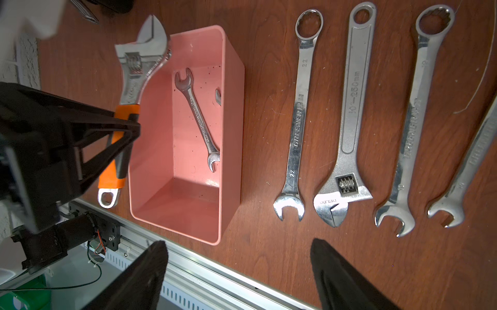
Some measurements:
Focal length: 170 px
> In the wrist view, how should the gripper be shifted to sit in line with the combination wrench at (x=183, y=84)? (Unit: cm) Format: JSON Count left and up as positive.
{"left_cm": 10.2, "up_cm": 5.4}
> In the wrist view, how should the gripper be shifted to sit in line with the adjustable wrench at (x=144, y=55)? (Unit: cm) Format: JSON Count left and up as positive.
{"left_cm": 10.9, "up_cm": 9.3}
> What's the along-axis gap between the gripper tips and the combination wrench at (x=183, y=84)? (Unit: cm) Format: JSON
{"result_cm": 24.6}
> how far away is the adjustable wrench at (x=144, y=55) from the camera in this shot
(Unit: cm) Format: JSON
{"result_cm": 18.9}
